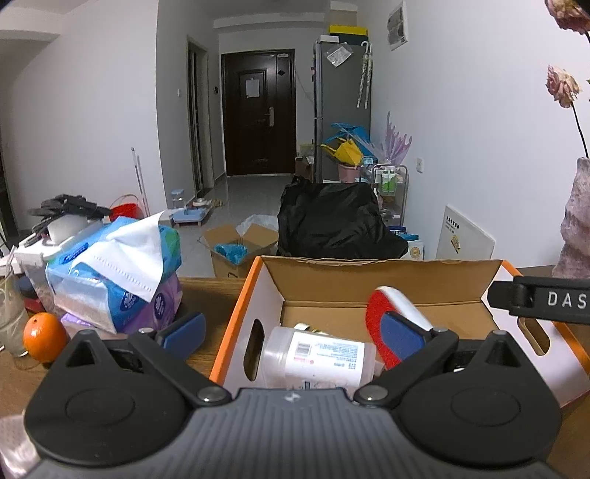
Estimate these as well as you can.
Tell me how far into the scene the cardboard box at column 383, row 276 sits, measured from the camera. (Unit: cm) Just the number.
32.0

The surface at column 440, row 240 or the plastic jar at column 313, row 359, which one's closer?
plastic jar at column 313, row 359

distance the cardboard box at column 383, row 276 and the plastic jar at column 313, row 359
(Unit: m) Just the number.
0.169

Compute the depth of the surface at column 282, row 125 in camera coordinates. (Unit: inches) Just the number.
163.5

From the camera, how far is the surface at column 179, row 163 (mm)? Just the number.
2671

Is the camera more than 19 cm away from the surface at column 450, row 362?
no

